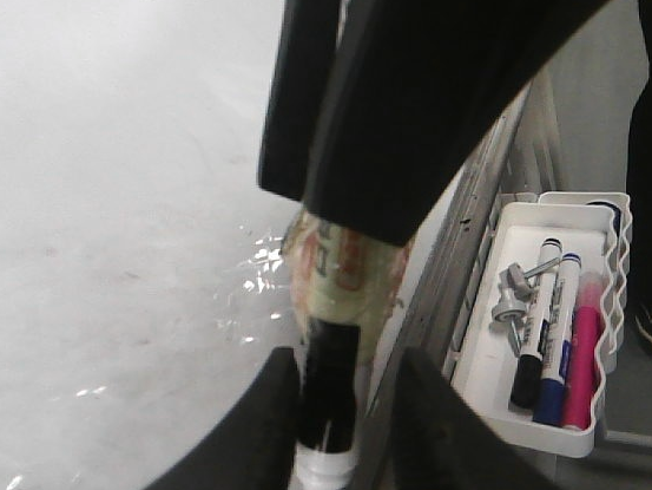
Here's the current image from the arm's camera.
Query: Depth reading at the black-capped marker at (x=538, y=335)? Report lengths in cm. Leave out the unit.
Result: 39.1
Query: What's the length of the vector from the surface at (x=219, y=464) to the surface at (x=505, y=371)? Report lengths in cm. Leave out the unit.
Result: 35.0
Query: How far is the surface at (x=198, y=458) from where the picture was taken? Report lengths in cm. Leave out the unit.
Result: 7.6
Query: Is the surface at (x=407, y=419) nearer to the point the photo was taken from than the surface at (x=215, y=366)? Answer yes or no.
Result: yes
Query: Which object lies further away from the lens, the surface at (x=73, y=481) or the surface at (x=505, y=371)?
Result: surface at (x=505, y=371)
